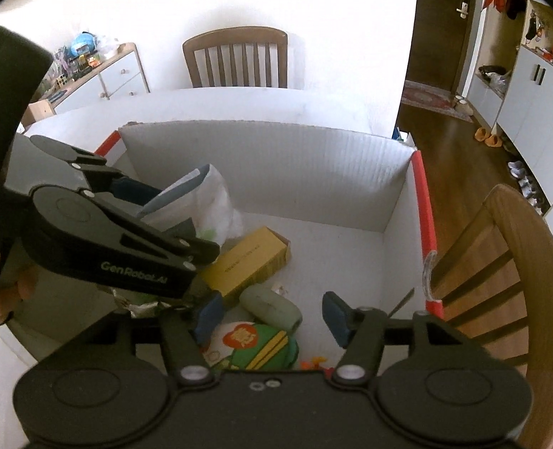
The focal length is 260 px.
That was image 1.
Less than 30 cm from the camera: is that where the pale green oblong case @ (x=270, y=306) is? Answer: Yes.
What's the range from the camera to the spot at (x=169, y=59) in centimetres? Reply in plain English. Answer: Depth: 104.7 cm.
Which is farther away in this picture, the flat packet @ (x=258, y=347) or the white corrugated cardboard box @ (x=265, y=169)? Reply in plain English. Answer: The white corrugated cardboard box sits farther back.
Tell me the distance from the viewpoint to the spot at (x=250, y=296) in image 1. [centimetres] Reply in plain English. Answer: The depth is 19.0 cm.
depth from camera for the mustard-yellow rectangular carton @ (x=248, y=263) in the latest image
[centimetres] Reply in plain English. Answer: Somewhere near 20.9 cm.
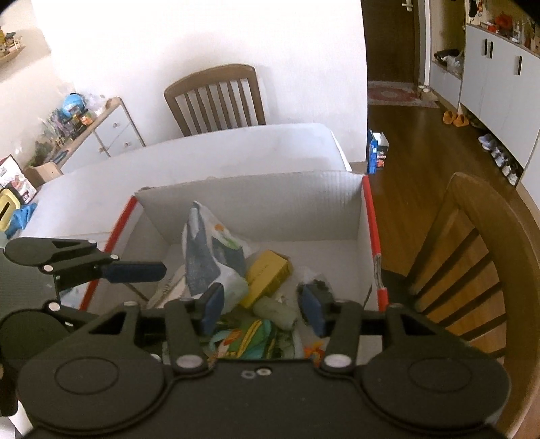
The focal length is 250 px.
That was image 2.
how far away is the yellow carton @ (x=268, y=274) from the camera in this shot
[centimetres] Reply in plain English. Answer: That's 27.1 cm.
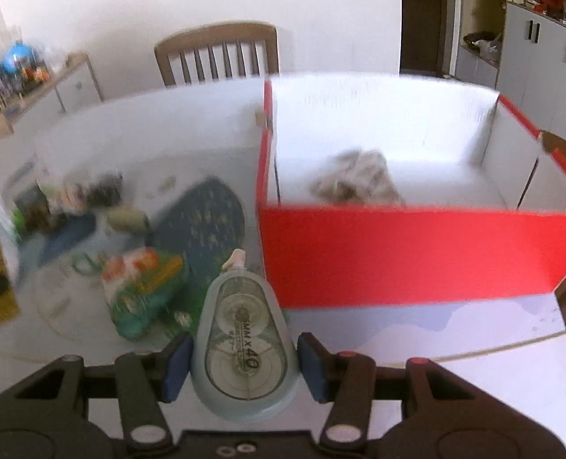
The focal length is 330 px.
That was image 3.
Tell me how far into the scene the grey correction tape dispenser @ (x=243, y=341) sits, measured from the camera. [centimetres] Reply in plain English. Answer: Maybe 12.4 cm.
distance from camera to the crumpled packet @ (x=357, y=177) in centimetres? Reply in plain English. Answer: That's 29.1 cm.
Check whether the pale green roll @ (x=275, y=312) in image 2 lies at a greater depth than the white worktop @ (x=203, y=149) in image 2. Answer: No.
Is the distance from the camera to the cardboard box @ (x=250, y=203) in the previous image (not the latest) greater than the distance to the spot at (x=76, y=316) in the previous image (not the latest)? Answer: Yes.
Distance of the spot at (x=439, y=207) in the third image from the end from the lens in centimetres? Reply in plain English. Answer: Depth: 125.0 cm.
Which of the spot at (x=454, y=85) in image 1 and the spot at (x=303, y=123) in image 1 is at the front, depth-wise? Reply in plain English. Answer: Looks like the spot at (x=303, y=123) in image 1.
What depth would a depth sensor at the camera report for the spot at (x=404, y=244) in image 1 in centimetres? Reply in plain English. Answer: Depth: 17.5 cm.
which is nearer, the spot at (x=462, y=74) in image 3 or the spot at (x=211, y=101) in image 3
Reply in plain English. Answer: The spot at (x=211, y=101) in image 3.
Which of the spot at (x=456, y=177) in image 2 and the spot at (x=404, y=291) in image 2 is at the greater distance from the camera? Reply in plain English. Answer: The spot at (x=404, y=291) in image 2.
